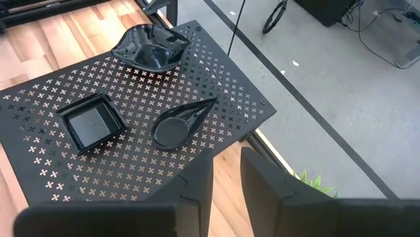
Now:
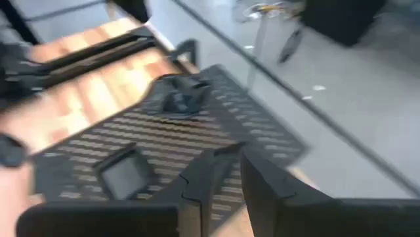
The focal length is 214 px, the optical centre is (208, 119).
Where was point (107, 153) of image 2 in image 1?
[72, 100]
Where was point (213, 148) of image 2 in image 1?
[184, 103]
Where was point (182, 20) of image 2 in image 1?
out of view
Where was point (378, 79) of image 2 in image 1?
[349, 61]
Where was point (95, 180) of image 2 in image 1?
[59, 126]
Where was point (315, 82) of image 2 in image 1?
[293, 58]
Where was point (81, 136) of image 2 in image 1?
[46, 81]
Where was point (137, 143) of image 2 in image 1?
[105, 93]
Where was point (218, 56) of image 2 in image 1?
[198, 17]
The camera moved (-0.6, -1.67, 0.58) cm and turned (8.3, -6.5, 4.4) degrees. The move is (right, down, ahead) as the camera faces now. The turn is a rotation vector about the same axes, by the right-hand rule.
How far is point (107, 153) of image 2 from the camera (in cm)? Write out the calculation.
In image 1: (72, 100)
Lens distortion: small
With the camera's turn undone = (72, 100) rotated by (-8.3, 6.5, -4.4) degrees = (104, 140)
Parallax in y = 140 - 153 = -13 px
Pixels from centre = 140 - 119 = 21 px
Depth = (focal length * move down - pixels from centre * move ahead) / parallax = (214 * (-1.67) - 21 * 0.58) / (-13) = (-357.38 - 12.18) / (-13) = -369.56 / (-13) = 28.4 cm
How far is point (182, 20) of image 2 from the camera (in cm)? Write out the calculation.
In image 1: out of view, so can't triangulate
Depth ≈ 222.8 cm
